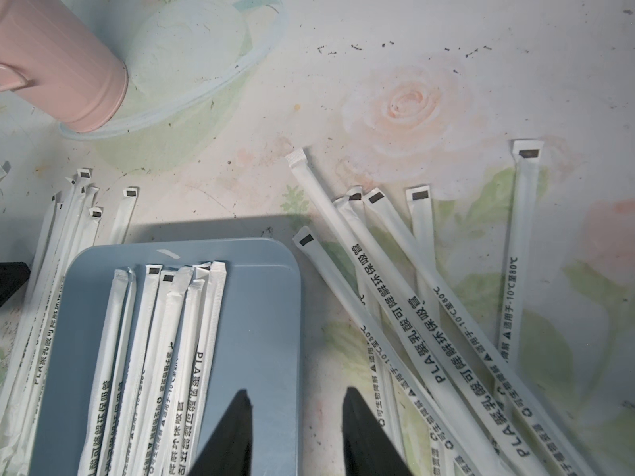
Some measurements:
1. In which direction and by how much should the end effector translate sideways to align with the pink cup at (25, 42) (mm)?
Should be 215mm to the left.
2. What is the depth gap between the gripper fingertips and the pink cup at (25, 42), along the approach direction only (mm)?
Around 197mm forward.
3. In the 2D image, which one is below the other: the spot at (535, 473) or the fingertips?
The spot at (535, 473) appears below the fingertips in the 2D image.
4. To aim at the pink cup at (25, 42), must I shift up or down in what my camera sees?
Move the hand up.
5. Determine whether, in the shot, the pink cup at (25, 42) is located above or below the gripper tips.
In the shot, the pink cup at (25, 42) is above the gripper tips.
